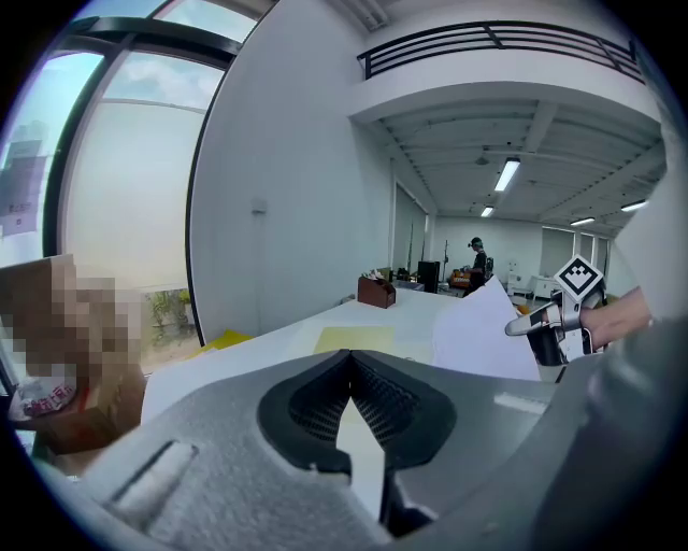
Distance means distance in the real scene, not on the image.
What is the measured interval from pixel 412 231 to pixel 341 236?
289.4 centimetres

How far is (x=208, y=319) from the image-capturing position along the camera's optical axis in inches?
27.31

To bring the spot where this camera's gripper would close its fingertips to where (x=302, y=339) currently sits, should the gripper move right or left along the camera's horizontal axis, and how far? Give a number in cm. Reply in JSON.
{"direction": "left", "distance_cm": 10.5}

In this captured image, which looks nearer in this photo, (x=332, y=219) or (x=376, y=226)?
(x=332, y=219)

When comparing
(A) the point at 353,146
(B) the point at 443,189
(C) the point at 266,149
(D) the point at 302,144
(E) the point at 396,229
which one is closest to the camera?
(C) the point at 266,149

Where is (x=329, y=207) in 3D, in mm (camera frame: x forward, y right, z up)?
(1318, -142, 551)

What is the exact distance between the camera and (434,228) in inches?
181.04

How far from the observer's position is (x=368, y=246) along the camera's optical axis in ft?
6.229

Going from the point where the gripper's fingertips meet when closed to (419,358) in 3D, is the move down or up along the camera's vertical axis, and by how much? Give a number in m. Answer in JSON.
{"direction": "down", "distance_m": 0.157}

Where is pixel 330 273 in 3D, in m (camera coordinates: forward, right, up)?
(1.445, -0.140, -0.017)

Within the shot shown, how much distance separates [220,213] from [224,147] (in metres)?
0.369

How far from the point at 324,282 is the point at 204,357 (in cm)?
111.5

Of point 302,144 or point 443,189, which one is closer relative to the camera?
point 302,144

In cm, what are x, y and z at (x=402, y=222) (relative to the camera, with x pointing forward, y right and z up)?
(317.7, 116.5, 103.0)

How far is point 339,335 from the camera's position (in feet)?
1.212

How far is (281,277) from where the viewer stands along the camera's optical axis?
3.459 ft

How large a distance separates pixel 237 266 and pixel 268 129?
0.882m

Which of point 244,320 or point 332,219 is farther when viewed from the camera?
point 332,219

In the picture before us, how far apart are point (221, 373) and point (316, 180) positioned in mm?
1304

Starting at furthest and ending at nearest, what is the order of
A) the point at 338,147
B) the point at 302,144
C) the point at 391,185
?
1. the point at 391,185
2. the point at 338,147
3. the point at 302,144

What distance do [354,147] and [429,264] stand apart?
2.605 meters

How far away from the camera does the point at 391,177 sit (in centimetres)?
220.4

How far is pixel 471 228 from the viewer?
4036mm

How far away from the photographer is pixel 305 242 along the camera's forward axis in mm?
1186

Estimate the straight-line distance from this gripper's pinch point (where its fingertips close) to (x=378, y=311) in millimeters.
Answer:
570

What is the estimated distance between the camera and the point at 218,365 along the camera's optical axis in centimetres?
28.0

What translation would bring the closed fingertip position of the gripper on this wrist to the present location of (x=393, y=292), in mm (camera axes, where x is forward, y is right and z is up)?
(620, 213, -40)
